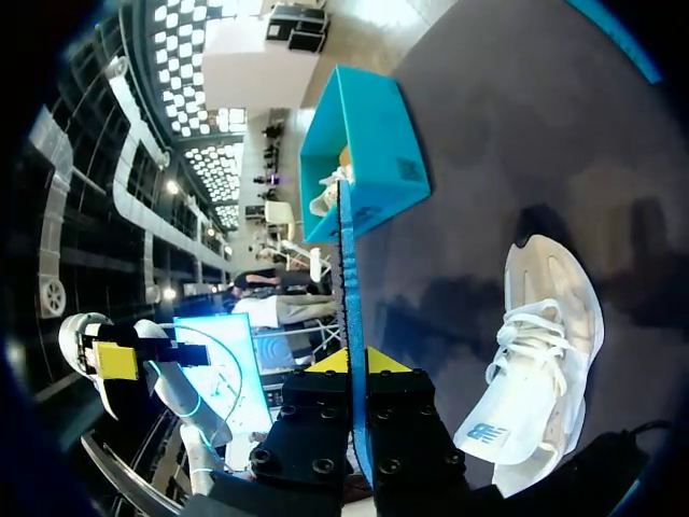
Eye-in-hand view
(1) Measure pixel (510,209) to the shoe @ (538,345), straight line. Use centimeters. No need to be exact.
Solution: 17 centimeters
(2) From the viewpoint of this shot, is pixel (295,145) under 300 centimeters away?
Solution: Nope.
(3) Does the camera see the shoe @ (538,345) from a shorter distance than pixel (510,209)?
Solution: Yep.
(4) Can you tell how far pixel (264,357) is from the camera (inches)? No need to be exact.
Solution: Pixel (264,357) sits about 110 inches away.
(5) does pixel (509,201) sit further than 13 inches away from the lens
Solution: Nope.
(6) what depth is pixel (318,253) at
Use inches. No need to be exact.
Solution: I'd estimate 97 inches.
